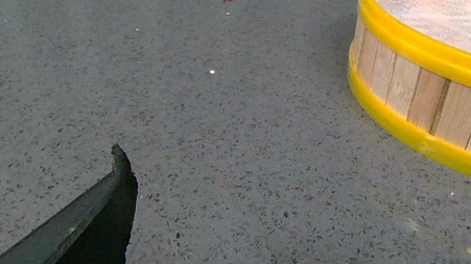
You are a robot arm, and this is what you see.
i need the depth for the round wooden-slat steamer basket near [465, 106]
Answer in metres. 0.218m
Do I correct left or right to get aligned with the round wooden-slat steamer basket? right
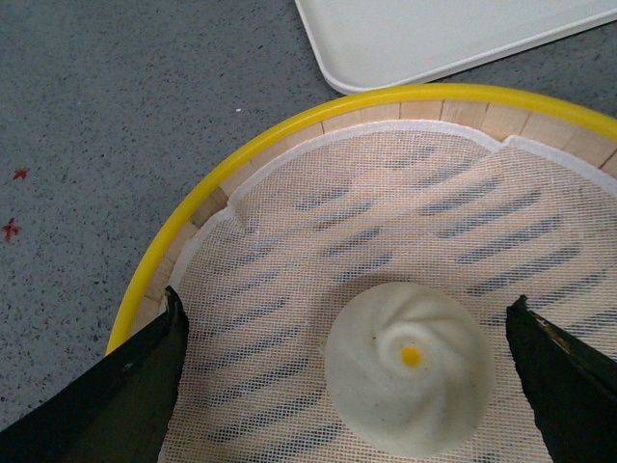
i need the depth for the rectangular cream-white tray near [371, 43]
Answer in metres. 0.258m
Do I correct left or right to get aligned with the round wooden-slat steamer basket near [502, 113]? right
